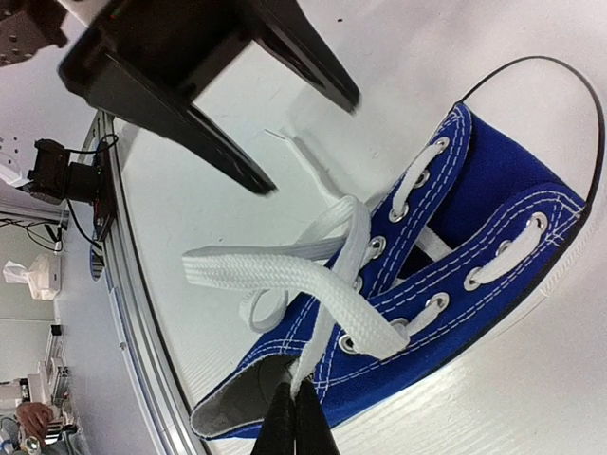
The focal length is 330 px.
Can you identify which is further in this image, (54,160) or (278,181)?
(54,160)

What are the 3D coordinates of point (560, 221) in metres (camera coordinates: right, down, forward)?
(0.099, -0.003, 0.096)

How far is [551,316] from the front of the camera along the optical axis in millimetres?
117

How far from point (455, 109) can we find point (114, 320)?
47.0 cm

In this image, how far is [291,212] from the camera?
228 mm

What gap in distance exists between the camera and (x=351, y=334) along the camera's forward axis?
0.262ft

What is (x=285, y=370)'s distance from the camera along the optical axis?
5.23 inches

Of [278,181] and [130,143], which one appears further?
[130,143]

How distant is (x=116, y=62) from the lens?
97mm

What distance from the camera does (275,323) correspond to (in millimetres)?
142

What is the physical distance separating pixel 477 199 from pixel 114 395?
522 millimetres

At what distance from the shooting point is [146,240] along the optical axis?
1.228 feet

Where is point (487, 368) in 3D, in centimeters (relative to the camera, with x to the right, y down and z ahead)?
(9.4, 6.9, 13.3)

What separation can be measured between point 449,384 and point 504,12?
217 millimetres

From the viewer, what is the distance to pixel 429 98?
17.1cm

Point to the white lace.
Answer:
(284, 270)

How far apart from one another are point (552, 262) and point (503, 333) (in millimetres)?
48

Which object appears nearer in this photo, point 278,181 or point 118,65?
point 118,65
